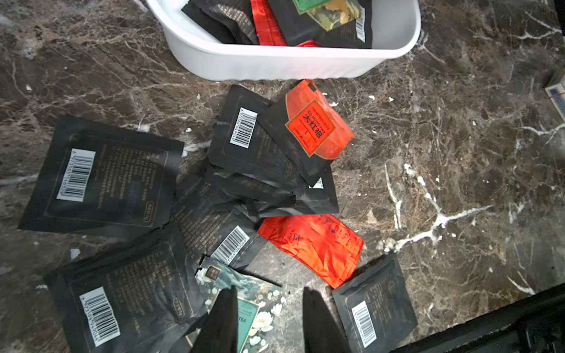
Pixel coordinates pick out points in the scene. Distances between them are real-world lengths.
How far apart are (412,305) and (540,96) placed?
423mm

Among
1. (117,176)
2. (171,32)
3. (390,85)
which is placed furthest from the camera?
(390,85)

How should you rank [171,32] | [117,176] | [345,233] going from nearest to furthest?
1. [171,32]
2. [117,176]
3. [345,233]

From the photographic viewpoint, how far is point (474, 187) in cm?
31.9

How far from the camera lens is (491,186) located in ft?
1.09

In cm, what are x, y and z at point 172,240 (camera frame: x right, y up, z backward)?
(-8.6, -4.7, -18.0)

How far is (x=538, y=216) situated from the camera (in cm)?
35.8

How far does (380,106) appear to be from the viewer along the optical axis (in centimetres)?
28.0

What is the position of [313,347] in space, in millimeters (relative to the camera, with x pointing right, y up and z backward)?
(10, -50, -75)

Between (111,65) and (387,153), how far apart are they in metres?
0.28

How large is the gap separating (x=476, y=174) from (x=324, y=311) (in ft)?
1.16

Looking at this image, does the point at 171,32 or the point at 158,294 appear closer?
the point at 171,32

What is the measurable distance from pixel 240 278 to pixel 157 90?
0.17m

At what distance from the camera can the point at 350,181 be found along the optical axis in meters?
0.25

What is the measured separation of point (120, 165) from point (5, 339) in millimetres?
122

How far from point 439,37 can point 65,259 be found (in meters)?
0.48

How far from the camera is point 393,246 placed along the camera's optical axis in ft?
0.86

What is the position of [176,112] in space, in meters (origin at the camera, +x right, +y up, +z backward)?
(-0.093, 0.053, -0.199)

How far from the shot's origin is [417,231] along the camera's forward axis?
10.84 inches

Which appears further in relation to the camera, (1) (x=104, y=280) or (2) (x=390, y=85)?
(2) (x=390, y=85)

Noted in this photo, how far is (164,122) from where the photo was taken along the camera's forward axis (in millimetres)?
194

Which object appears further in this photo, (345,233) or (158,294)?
(345,233)

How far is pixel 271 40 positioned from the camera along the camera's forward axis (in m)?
0.20
